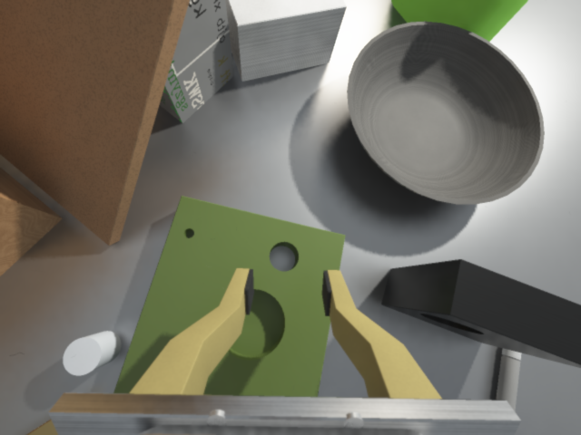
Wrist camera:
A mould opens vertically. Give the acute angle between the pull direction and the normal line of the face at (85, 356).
0°
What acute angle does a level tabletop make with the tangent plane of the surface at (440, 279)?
90°
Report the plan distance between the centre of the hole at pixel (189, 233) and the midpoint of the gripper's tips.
7 centimeters
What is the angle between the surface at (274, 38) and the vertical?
0°
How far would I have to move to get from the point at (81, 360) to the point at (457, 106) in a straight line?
32 centimeters
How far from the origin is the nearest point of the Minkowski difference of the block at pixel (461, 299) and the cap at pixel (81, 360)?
17 centimeters
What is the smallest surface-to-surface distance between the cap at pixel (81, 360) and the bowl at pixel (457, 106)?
19 centimeters
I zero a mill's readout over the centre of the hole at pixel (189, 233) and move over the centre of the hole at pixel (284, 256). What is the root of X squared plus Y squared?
6 centimeters
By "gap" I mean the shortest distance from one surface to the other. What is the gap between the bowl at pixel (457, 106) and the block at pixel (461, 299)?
4 centimeters
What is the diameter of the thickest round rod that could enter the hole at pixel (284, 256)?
2 centimeters
